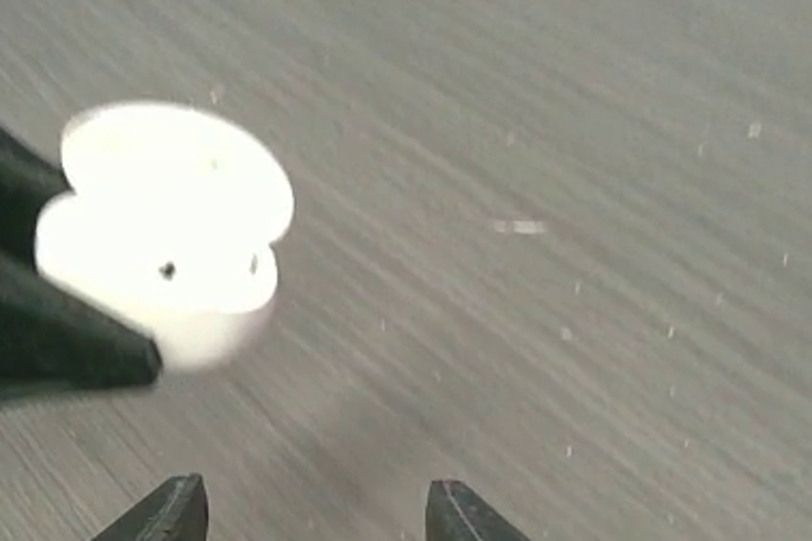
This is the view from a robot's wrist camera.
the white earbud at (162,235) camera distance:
167 millimetres
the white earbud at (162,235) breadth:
48 millimetres
